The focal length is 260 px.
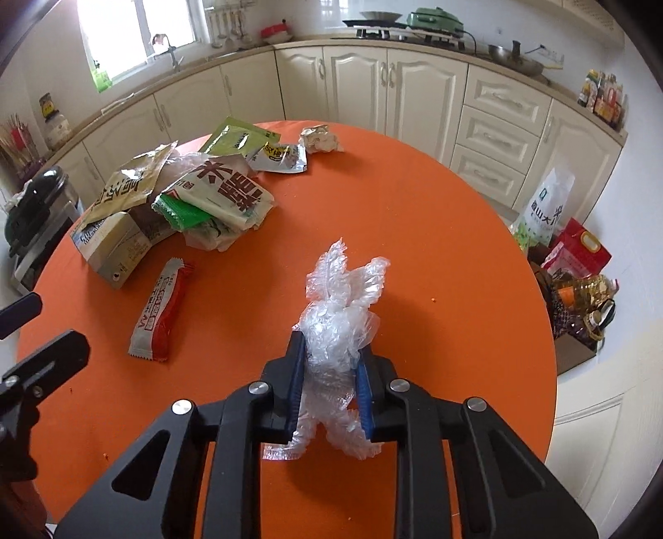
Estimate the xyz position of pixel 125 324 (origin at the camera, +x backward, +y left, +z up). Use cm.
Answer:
(-15.1, 15.4, -4.0)

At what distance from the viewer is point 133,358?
0.135 meters

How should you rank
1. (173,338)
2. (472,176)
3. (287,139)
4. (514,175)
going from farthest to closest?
(472,176)
(514,175)
(287,139)
(173,338)

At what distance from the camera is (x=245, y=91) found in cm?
132.0

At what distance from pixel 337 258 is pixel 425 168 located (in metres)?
0.171

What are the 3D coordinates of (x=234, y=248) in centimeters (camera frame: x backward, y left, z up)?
(-18.5, 6.8, 1.8)

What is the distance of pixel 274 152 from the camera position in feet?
0.814

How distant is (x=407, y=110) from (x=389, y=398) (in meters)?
1.487

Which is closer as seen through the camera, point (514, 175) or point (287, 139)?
point (287, 139)

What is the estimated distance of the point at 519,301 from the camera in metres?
0.139

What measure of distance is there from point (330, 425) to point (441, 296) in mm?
101

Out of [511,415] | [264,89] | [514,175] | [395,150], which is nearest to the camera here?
[511,415]

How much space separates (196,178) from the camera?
17.0 centimetres

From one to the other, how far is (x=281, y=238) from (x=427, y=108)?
134.5cm

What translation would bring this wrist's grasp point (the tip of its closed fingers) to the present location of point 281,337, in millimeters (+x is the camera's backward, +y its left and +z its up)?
(-13, 26, -1)

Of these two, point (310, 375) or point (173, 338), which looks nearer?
point (310, 375)

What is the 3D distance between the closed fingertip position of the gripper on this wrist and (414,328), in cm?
5.2

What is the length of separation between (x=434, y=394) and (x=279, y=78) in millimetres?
1999

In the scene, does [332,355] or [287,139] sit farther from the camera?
[287,139]

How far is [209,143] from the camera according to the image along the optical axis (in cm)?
25.0

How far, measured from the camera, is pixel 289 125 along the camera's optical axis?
31.8 centimetres

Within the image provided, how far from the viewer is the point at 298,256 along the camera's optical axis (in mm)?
175

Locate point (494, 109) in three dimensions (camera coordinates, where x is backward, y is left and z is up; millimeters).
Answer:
(-824, -811, 777)

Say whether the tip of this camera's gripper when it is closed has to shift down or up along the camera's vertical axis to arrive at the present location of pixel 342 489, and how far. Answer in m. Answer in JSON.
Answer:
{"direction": "down", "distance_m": 0.069}

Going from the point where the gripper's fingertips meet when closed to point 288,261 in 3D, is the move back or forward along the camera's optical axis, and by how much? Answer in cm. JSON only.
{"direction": "forward", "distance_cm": 4.4}

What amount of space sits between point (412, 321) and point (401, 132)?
1.469 meters

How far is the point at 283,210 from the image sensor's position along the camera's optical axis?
0.672 ft
